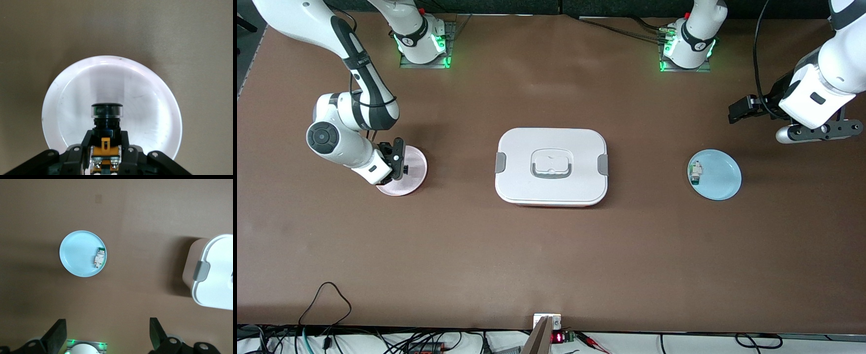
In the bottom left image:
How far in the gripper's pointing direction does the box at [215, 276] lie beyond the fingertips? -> ~27.8 cm
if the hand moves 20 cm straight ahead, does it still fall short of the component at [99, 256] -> Yes
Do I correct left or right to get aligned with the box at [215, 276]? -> Right
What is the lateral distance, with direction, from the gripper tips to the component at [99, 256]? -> 6.1 cm to the left
